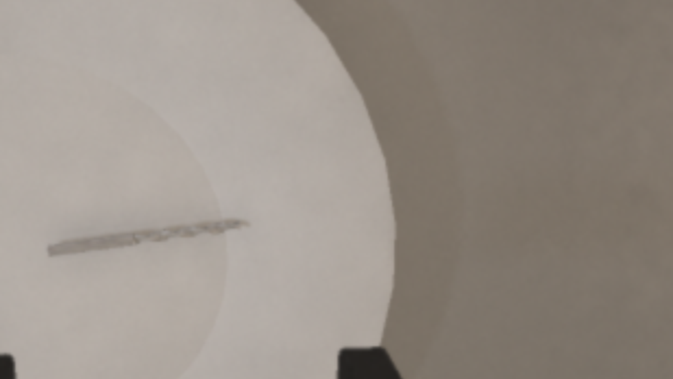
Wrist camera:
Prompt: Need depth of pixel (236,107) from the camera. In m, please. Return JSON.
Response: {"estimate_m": 0.188}

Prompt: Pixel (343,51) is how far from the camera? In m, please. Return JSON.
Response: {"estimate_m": 0.201}

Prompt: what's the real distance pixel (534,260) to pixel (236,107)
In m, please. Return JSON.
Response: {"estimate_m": 0.120}

